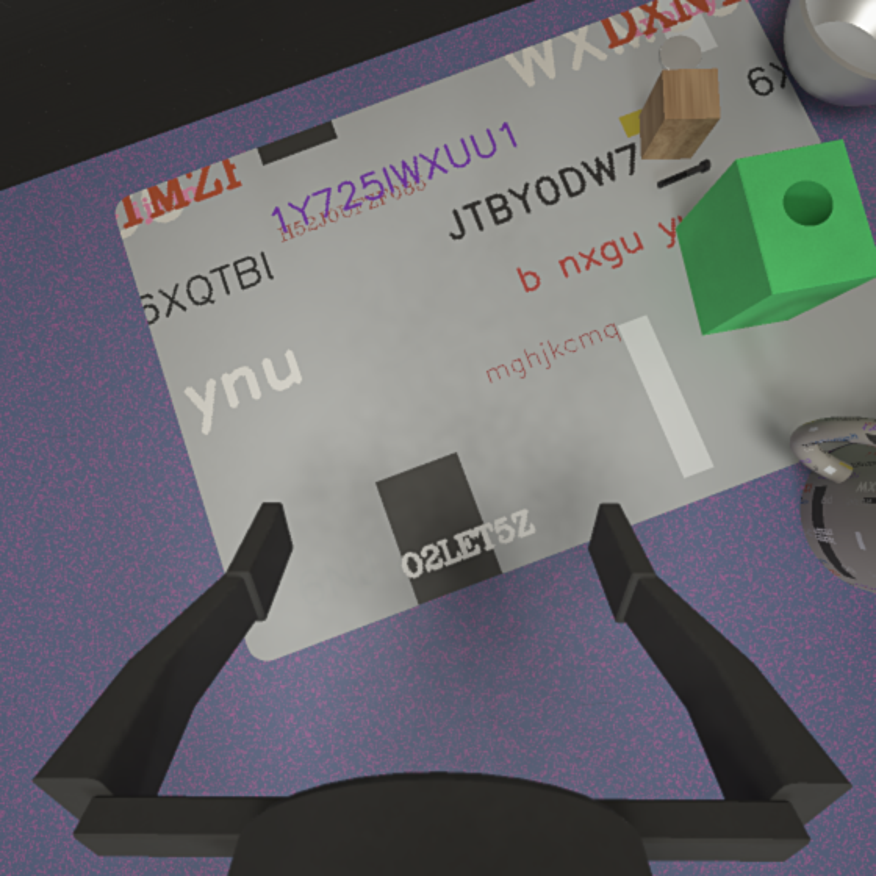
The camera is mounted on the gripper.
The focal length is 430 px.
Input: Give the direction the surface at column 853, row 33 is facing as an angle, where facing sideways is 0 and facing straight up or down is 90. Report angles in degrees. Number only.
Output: 89
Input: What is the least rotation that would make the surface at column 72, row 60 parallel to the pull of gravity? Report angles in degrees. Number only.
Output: 0
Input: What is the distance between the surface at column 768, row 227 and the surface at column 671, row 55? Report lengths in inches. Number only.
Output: 5.7
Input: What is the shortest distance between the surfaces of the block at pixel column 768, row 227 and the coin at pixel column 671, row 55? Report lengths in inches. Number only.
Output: 3.5
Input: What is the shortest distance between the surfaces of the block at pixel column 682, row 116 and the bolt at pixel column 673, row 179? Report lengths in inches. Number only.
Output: 0.2
